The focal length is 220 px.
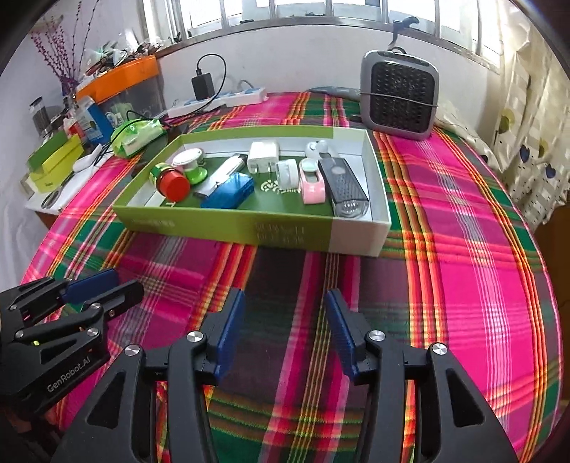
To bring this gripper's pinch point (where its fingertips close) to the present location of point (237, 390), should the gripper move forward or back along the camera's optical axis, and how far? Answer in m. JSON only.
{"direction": "back", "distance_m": 0.029}

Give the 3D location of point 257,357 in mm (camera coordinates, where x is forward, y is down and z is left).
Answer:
(114, 68, 15)

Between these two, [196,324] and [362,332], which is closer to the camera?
[362,332]

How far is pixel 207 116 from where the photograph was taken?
0.39 metres

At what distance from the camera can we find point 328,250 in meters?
0.15

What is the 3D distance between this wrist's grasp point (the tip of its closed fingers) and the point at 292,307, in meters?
0.008

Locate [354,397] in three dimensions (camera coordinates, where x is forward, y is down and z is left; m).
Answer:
(0.093, 0.087, -0.039)

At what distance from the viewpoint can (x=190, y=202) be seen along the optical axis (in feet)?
0.67

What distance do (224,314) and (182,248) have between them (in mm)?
102

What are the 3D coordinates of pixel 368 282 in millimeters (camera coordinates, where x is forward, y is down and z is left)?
(137, 29, -57)

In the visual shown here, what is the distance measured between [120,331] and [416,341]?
0.21 metres

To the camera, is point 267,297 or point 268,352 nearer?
point 268,352

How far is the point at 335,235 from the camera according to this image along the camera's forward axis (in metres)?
0.14

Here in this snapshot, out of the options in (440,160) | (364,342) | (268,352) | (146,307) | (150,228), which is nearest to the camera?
(364,342)

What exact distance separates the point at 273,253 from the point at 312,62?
522mm

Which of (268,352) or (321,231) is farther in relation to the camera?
(321,231)

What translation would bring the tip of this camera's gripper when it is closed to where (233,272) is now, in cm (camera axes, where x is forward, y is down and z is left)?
(2.2, -1.2, 3.6)

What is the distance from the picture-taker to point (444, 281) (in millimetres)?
128

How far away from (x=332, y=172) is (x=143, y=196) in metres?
0.20

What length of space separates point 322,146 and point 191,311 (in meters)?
0.19

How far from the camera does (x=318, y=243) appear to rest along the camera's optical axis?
147mm

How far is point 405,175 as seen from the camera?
0.686ft

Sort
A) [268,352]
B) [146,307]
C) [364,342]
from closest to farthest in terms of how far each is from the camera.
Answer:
[364,342], [268,352], [146,307]

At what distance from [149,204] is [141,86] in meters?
0.53

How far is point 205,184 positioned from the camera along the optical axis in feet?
0.66

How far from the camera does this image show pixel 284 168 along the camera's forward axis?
185 mm

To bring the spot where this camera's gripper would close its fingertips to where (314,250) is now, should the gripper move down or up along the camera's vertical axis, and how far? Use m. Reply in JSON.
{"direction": "up", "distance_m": 0.029}
